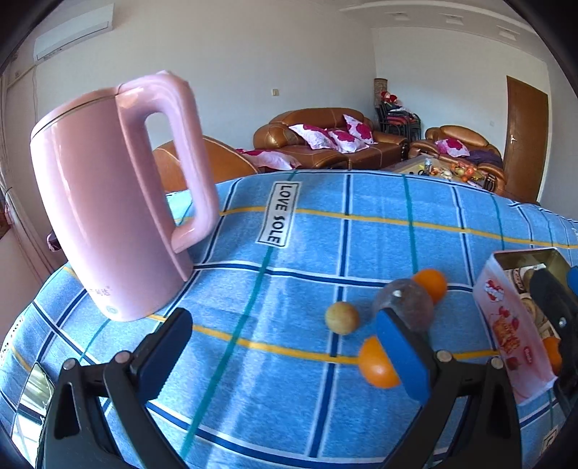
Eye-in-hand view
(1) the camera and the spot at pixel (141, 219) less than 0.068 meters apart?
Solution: no
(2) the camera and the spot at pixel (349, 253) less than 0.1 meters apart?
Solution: no
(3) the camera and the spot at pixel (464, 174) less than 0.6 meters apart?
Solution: no
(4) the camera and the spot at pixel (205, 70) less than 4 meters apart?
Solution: yes
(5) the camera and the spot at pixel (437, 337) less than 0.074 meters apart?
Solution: no
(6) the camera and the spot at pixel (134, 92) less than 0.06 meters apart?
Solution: no
